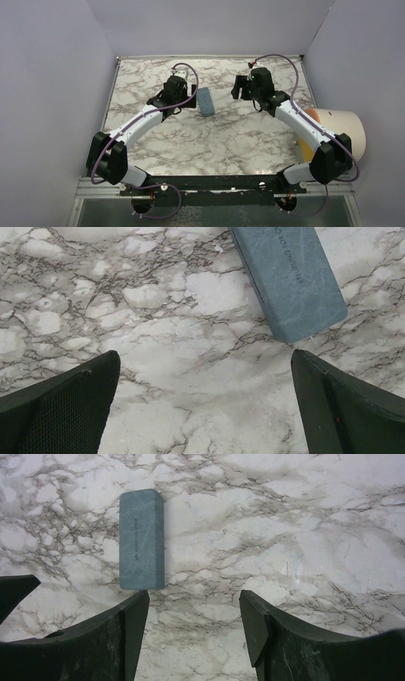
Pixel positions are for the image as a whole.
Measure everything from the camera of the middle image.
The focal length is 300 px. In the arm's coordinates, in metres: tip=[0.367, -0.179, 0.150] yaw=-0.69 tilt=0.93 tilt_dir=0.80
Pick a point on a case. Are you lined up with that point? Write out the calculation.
Case: pixel (279, 248)
Where the gripper would land if lowered straight down: (193, 347)
Error right in the image ≈ 0.074 m
Error up in the image ≈ 0.088 m
Image right, in the arm's axes = (cos(yaw), sin(yaw)) = (cos(-0.69), sin(-0.69)) = (0.771, -0.637)
Image up, in the arm's axes = (-sin(yaw), cos(yaw)) = (0.637, 0.771)
Move = error right * image right + error up * image up = 0.074 * (0.771, -0.637) + 0.088 * (0.637, 0.771) = (0.113, 0.021) m
Target = tip + move = (0.367, -0.179) + (0.113, 0.021) = (0.480, -0.158) m
Length of the move = sqrt(0.113^2 + 0.021^2) = 0.115 m
Lined up (within 0.02 m)? 0.115 >= 0.02, so no
